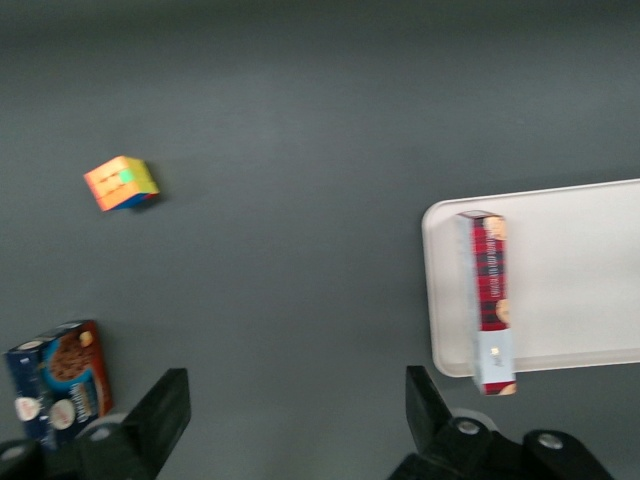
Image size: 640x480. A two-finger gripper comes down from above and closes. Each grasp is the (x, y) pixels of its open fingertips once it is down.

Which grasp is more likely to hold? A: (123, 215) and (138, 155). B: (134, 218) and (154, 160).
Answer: A

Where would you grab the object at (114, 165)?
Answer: [[109, 157], [141, 210]]

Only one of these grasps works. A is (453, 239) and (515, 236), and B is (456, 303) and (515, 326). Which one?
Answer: B

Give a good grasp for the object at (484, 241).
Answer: [[454, 317], [514, 288]]

